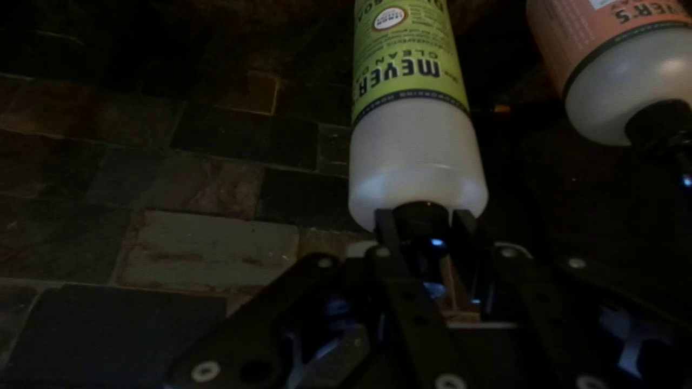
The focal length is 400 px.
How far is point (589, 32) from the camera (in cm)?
20.7
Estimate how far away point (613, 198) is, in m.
0.236
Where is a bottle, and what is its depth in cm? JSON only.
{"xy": [414, 146], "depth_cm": 16.0}
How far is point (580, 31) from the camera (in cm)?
21.2
